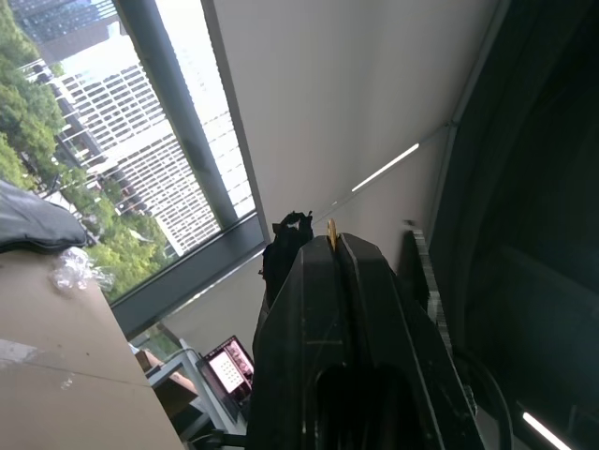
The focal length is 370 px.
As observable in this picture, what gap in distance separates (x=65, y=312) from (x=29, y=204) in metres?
0.213

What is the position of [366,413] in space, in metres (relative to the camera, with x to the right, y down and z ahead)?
(0.011, 0.030, 0.060)

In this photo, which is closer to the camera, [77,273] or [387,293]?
[387,293]

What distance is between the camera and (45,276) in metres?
0.647

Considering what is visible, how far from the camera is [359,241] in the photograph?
0.282 ft

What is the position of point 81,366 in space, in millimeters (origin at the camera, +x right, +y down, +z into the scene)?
(-330, 213, 566)

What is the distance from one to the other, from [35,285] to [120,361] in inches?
8.89

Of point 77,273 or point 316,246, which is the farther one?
point 77,273

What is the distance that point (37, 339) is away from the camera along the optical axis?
50.0 cm

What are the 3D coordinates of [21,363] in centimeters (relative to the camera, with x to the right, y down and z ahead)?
(-32.7, 16.1, 43.7)

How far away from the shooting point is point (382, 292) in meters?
0.068

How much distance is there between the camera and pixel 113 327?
0.814 metres

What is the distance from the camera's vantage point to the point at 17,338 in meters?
0.459

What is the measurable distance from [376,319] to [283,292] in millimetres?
20

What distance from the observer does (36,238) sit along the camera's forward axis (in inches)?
25.01

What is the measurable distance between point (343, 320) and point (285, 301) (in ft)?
0.041

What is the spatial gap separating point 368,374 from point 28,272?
2.322 feet

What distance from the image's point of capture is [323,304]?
6.8 cm

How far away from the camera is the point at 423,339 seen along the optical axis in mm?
63
